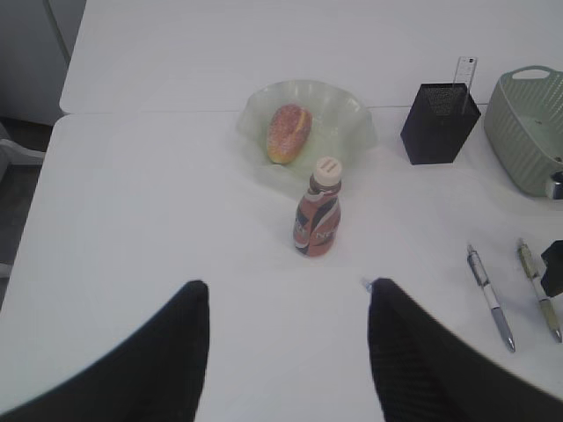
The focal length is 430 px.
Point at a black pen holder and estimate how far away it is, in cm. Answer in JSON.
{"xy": [444, 114], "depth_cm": 64.6}
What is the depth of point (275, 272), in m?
0.583
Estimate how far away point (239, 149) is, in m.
0.709
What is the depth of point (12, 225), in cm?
139.7
